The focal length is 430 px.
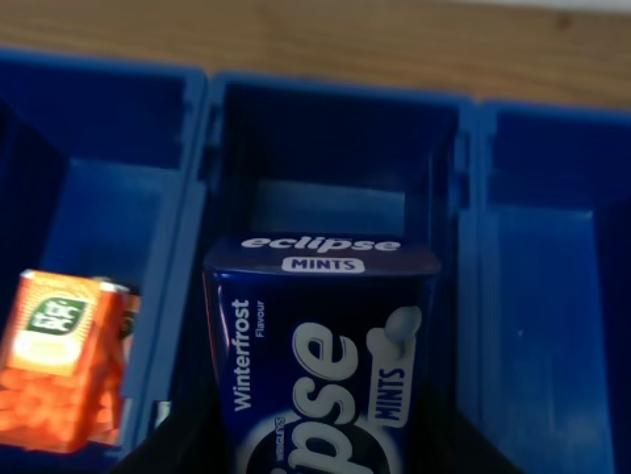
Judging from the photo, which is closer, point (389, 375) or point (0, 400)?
point (389, 375)

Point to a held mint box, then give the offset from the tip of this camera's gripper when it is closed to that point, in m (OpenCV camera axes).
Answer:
[326, 342], offset (-0.001, -0.015, -0.032)

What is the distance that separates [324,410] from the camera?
0.227 ft

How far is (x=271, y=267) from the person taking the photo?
67mm

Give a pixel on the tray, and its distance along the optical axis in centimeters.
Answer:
(200, 198), 14.5 centimeters

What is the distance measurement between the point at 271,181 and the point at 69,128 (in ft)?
0.318

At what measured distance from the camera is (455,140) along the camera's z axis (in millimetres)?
157

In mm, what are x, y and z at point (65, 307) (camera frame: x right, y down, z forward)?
(-97, 27, 168)

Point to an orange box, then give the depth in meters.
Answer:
[53, 356], 0.163 meters

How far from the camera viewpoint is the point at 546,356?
0.208m

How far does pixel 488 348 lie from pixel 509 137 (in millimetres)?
88

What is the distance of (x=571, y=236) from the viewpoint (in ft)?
0.738

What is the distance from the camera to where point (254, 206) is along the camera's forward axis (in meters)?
0.226

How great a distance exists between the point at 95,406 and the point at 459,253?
0.485ft

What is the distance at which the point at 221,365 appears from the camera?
69 millimetres

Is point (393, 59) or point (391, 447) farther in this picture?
point (393, 59)

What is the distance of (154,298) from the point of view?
0.133 metres

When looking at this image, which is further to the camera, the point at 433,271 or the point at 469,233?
the point at 469,233

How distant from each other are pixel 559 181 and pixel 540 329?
0.074m

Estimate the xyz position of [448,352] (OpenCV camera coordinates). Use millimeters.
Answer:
(44, 38, 139)
